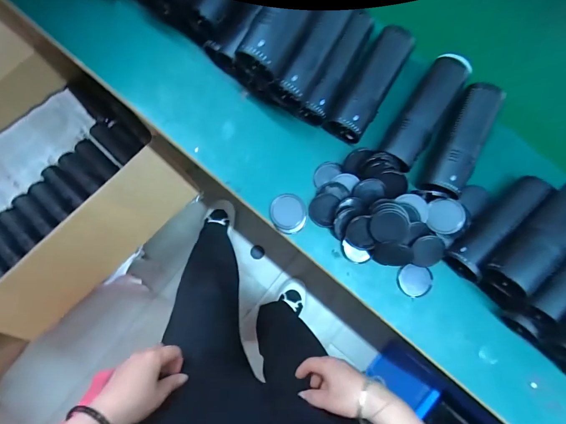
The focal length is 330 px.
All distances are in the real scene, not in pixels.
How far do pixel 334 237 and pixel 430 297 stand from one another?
16.5 centimetres

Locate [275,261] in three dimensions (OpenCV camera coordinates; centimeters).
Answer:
(-2.7, 18.2, 122.4)

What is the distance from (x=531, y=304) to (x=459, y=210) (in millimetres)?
141

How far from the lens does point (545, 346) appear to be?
0.437 m

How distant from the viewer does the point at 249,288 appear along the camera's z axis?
1205mm

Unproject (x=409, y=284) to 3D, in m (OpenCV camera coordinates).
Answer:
(0.186, 0.106, 0.486)

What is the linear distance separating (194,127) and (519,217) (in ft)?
1.570

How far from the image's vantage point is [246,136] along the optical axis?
1.626 feet

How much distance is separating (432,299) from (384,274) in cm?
7.7

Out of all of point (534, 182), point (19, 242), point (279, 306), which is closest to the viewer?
point (534, 182)

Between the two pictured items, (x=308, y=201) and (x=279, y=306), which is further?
(x=279, y=306)

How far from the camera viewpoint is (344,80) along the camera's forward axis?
0.466 metres

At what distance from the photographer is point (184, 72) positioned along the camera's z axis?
0.510 meters

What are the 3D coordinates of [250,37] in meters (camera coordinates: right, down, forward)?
(-0.037, -0.197, 0.373)

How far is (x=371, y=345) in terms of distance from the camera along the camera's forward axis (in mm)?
1186

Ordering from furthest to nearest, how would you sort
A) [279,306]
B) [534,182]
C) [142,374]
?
[279,306] → [534,182] → [142,374]

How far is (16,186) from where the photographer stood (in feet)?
3.233

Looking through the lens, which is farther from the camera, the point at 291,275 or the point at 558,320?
the point at 291,275

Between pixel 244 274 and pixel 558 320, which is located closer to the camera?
pixel 558 320

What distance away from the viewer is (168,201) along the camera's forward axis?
924 mm

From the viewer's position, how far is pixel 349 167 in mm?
476

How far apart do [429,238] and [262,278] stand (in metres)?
0.817

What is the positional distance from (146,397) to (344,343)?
0.957m
